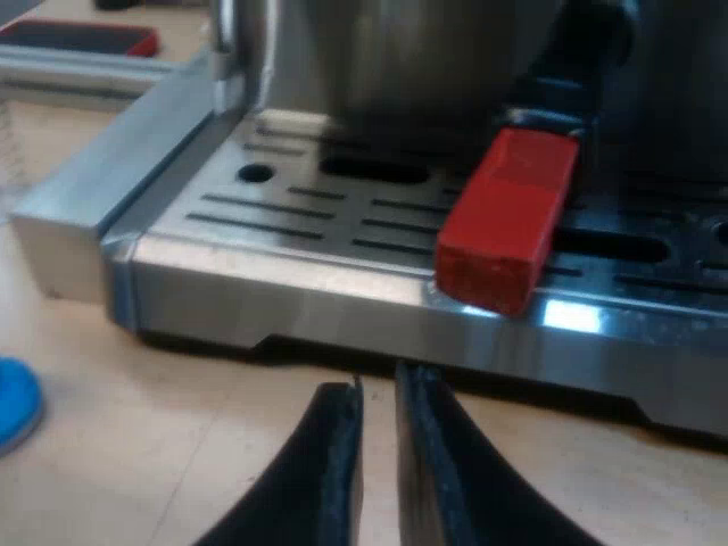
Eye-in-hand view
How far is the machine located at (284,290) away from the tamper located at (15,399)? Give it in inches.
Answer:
4.8 inches
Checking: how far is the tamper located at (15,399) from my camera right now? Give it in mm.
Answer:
292 millimetres
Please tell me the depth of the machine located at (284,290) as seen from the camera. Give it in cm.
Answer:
28.9 centimetres
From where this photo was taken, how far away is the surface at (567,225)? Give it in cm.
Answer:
30.8 centimetres
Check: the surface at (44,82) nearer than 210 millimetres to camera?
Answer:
No
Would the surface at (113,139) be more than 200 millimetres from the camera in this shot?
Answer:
Yes
